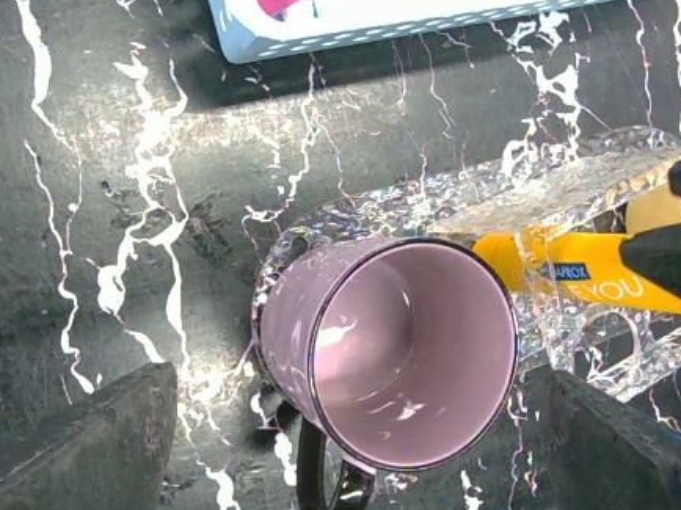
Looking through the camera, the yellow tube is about 27.4 cm away.
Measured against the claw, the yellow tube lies right.
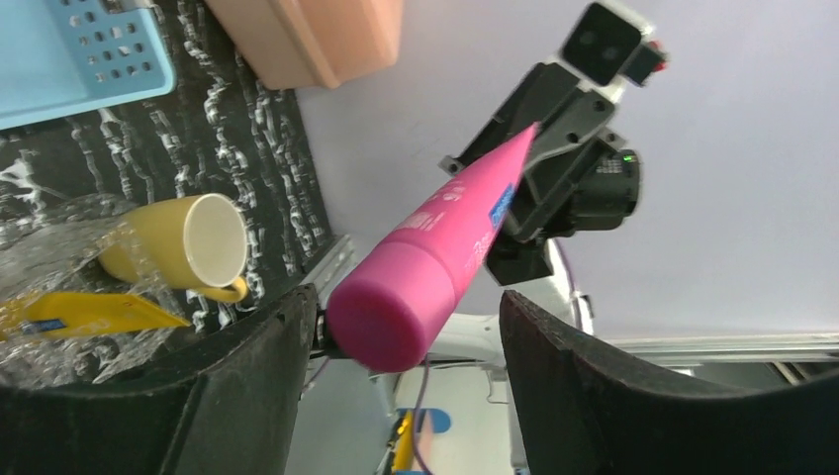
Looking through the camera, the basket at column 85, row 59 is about 35.7 cm away.
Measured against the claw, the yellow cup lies left.
